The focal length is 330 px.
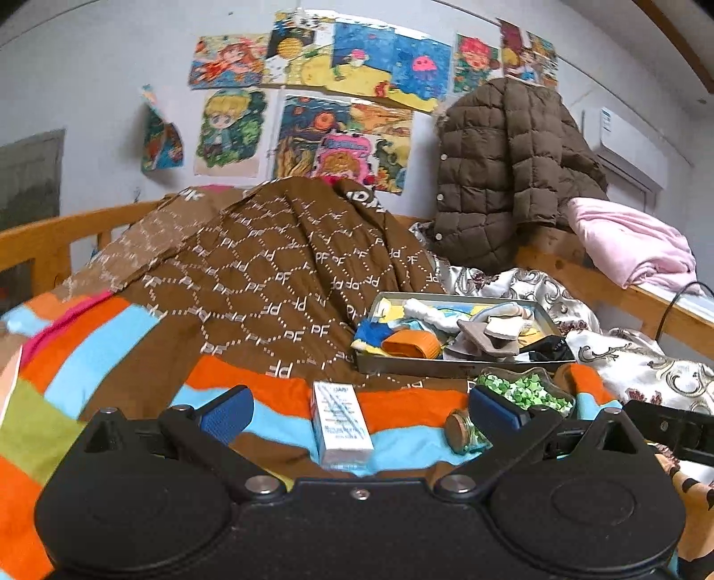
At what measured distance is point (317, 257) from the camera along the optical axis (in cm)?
72.4

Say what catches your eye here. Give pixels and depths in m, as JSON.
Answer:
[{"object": "small carton", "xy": [341, 421], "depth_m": 0.362}]

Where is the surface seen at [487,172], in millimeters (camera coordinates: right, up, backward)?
(383, 414, -915)

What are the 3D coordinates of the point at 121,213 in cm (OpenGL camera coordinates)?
(-63.7, 25.0, -69.0)

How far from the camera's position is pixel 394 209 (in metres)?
1.336

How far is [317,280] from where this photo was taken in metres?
0.715

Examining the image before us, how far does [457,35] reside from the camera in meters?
1.105

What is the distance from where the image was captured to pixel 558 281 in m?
0.742

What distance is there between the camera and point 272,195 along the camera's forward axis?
928 millimetres

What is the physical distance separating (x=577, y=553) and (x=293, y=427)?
14.14 inches

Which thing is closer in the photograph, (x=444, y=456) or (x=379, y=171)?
(x=444, y=456)

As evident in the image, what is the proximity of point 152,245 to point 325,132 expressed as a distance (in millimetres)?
831

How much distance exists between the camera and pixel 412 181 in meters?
1.309

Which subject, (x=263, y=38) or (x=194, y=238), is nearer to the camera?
(x=194, y=238)

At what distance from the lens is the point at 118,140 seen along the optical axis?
3.233 ft

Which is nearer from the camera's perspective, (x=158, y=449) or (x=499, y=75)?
(x=158, y=449)

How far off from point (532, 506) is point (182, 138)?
1444 millimetres

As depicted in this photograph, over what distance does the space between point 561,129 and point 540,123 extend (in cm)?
8.0
